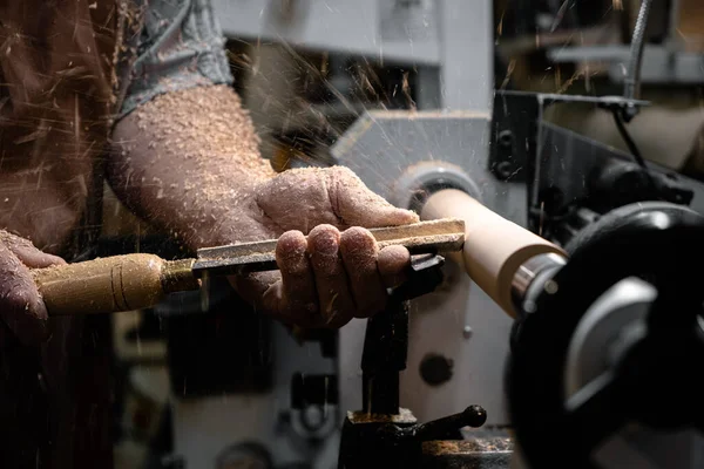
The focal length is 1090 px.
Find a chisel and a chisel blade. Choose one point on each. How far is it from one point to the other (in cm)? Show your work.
Chisel: pixel (187, 272), depth ≈ 72.2 cm
Chisel blade: pixel (383, 236), depth ≈ 73.2 cm
Offset in the image plane ≈ 13.2 cm
Depth offset = 73.2 - 72.2 = 1.0 cm
Straight-line distance = √(offset in the image plane² + depth offset²) = √(13.2² + 1.0²) = 13.2 cm
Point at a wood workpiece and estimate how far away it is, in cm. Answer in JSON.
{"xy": [488, 243], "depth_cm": 67.8}
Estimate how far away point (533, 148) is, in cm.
87.5
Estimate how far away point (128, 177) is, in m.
0.955
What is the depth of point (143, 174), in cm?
94.0
